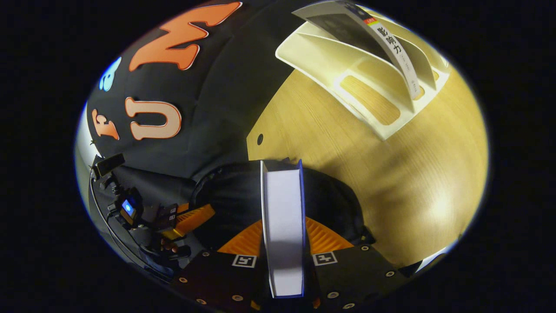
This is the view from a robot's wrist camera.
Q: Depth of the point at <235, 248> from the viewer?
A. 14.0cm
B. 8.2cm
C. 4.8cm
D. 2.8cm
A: B
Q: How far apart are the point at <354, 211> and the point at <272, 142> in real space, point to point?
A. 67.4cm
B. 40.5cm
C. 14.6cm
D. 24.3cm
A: B
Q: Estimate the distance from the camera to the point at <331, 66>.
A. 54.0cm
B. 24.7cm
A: B
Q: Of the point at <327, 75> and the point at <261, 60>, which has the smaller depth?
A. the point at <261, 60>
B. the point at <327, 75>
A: B
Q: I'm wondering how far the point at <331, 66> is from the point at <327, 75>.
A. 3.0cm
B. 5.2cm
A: A
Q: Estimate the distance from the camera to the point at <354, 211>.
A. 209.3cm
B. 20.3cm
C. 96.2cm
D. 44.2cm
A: B
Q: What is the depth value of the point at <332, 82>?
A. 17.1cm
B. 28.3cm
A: B
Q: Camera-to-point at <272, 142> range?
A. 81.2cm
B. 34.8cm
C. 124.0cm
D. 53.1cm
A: D
